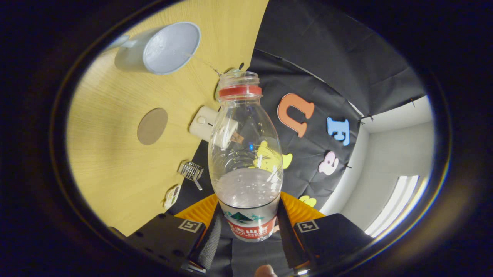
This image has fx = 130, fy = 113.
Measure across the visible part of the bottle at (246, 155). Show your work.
Physical span: about 6.2 cm
Opposite edges: (207, 154), (283, 157)
Span in the image = sqrt((283 - 207)^2 + (157 - 154)^2) = 76 px
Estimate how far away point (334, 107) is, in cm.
102.2
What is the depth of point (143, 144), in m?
0.220
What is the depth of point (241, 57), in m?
0.572
